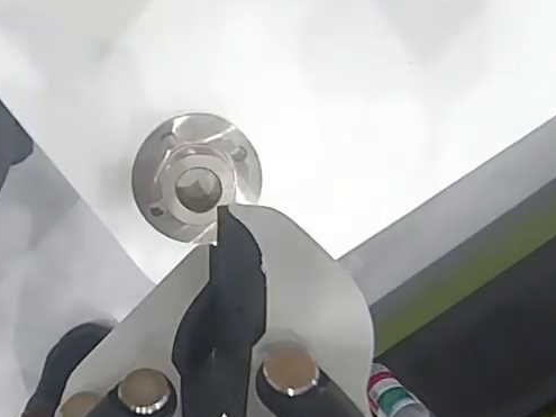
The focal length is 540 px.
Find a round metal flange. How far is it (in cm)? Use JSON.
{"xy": [196, 163], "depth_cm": 23.0}
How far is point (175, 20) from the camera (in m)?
0.22
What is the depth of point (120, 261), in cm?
89.4
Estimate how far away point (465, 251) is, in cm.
94.6
